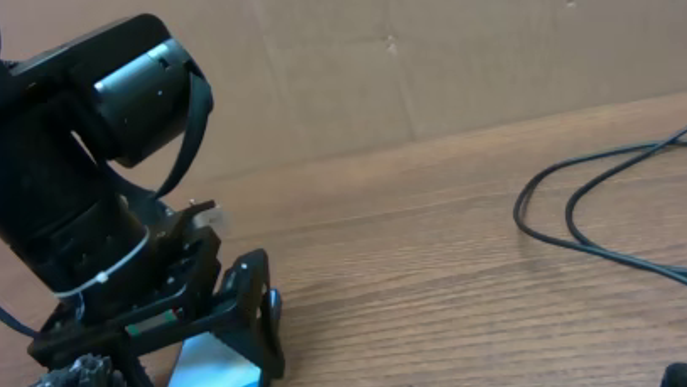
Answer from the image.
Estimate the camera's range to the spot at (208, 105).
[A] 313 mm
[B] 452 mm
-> A
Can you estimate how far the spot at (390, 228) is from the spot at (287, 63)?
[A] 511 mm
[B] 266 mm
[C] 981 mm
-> B
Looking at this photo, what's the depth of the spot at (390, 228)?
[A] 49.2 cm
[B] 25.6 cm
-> A
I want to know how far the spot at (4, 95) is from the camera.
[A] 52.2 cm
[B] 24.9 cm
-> B
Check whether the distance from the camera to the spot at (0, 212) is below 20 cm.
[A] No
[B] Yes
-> A
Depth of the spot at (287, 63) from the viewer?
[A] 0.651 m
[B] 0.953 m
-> A
